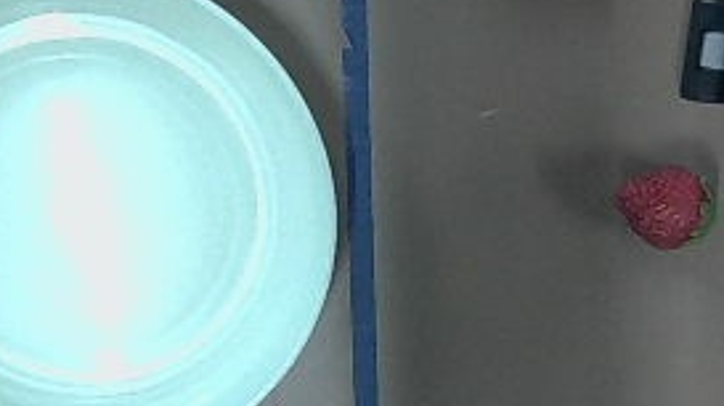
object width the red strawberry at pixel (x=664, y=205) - 3.2 centimetres
